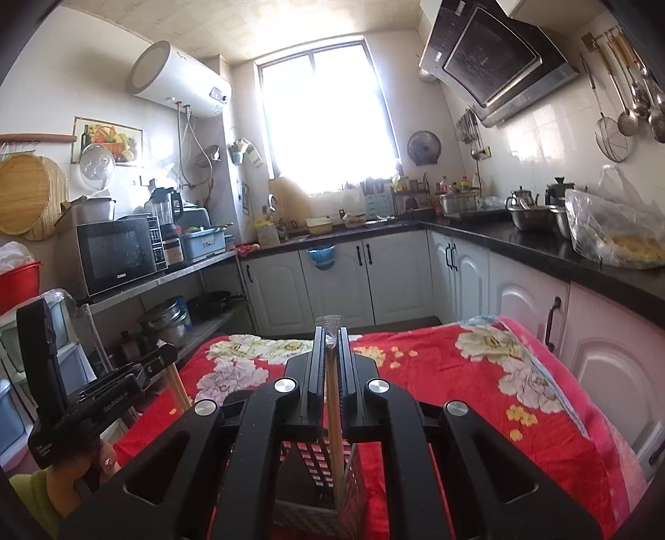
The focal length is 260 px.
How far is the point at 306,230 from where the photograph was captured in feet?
6.753

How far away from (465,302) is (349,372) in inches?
43.18

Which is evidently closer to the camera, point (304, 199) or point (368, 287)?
point (368, 287)

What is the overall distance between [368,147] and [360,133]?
153 mm

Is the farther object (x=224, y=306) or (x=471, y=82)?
(x=224, y=306)

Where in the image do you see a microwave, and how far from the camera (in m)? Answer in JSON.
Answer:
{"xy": [121, 253], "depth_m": 0.764}

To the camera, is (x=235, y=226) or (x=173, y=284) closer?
(x=173, y=284)

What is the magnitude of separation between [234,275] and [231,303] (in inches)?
8.55

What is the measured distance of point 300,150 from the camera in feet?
6.909

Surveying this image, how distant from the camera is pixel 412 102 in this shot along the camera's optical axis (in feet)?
5.847

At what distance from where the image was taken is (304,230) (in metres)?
2.069

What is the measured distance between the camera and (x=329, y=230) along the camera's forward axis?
1.952 metres

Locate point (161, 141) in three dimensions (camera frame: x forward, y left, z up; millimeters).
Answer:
(1353, 1220, 952)

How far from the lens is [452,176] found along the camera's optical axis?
183.1 centimetres

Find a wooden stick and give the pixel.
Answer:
(334, 428)

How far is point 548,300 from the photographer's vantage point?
40.1cm

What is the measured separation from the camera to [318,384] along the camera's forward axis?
0.257 feet

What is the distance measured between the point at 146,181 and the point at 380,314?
1813 mm

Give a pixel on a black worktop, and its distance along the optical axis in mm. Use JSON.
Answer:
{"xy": [519, 245], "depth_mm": 472}

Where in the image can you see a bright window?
(328, 111)

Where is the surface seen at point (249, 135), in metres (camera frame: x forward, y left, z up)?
(2.035, 0.754, 1.276)
